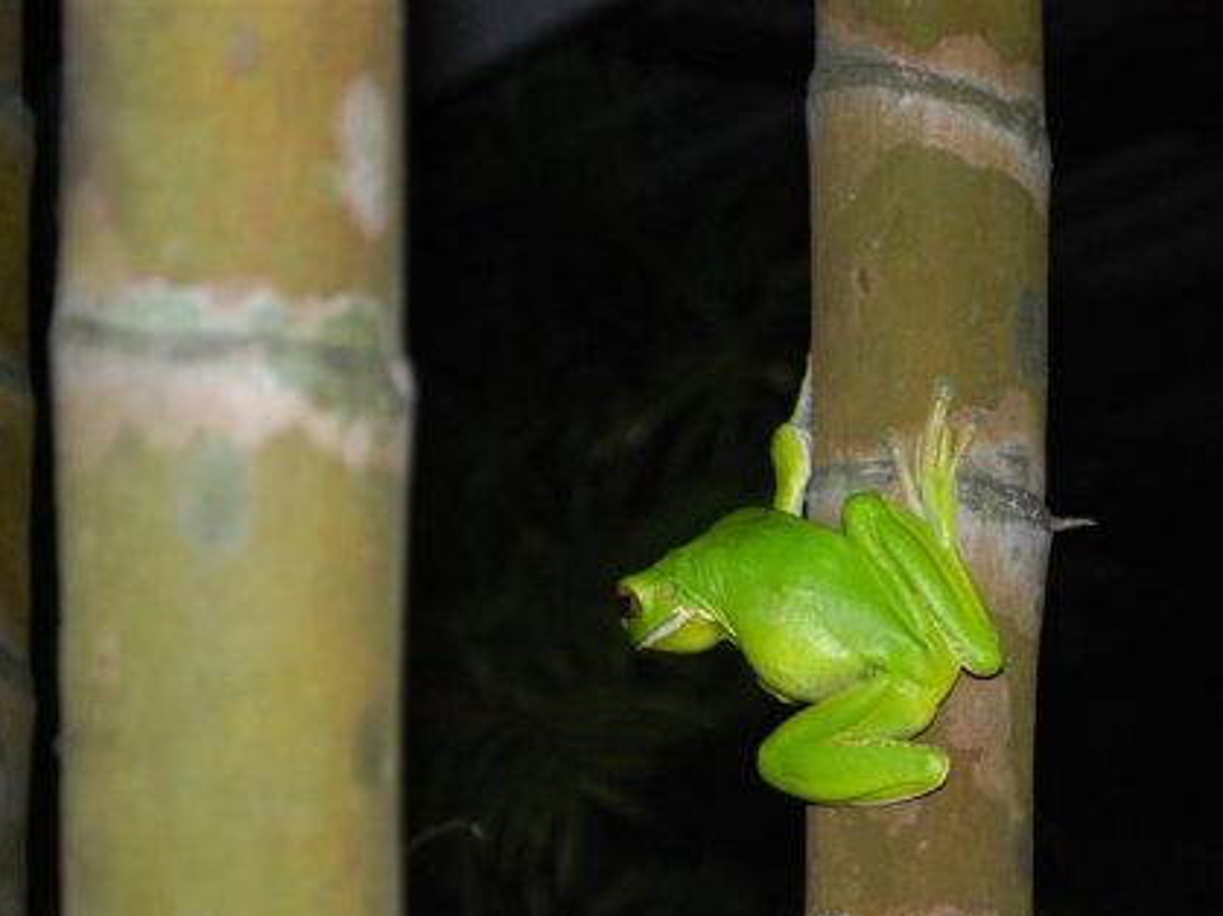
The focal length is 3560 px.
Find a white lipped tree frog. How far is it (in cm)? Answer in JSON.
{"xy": [836, 616], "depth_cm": 81.4}
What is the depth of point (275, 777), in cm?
56.2
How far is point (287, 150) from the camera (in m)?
0.567
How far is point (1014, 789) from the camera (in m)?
0.753
